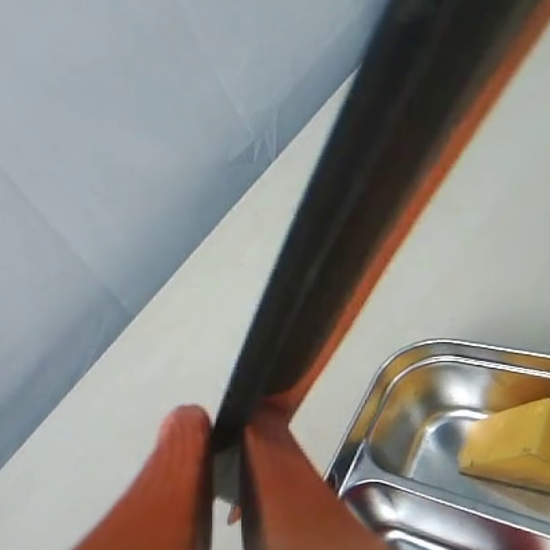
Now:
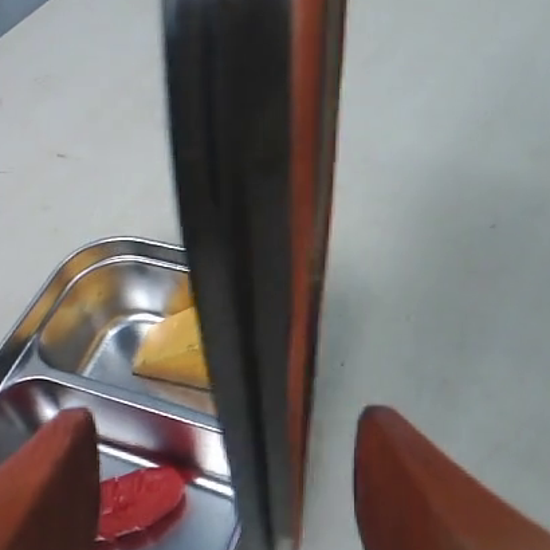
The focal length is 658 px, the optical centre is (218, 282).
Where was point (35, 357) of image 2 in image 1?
[368, 460]
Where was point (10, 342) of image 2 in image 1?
[345, 447]
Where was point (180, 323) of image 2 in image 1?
[508, 423]
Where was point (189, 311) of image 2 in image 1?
[519, 410]
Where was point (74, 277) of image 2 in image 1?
[392, 379]
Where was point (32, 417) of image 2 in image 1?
[374, 519]
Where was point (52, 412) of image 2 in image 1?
[390, 514]
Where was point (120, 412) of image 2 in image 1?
[456, 516]
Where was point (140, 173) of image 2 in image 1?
[433, 263]
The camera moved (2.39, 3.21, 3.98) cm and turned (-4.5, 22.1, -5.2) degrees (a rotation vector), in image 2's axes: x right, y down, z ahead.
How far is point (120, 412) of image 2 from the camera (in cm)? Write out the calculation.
Same point in image 1: (456, 516)
Lens distortion: small
Corrected for the turn = (456, 516) rotated by (4.5, -22.1, 5.2) degrees = (172, 456)
Shift in x = 172 - 120 = 52 px
Pixels from centre = 172 - 218 = -46 px
Depth = (focal length * move right - pixels from centre * move ahead) / shift = (658 * 2.39 - (-46) * 3.98) / 52 = (1572.62 - (-183.08)) / 52 = 1755.7 / 52 = 33.8 cm
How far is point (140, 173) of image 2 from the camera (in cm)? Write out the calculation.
Same point in image 1: (433, 263)
Lens distortion: small
Corrected for the turn = (433, 263) rotated by (4.5, -22.1, 5.2) degrees = (176, 220)
Shift in y = 220 - 173 = 47 px
Pixels from centre = 220 - 282 = -62 px
Depth = (focal length * move down - pixels from centre * move ahead) / shift = (658 * 3.21 - (-62) * 3.98) / 47 = (2112.18 - (-246.76)) / 47 = 2358.94 / 47 = 50.2 cm
